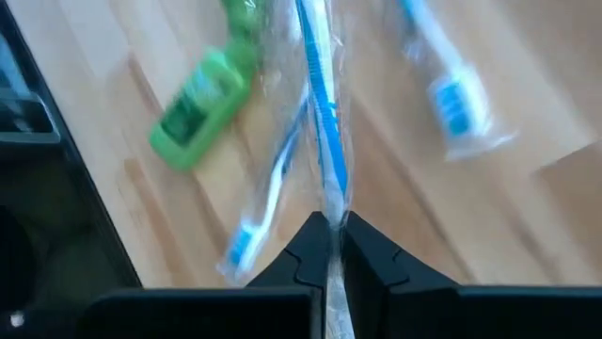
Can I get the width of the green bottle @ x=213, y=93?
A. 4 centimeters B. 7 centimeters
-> A
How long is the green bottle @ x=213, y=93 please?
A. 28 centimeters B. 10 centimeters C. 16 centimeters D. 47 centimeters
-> B
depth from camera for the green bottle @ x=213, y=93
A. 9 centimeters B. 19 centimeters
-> B
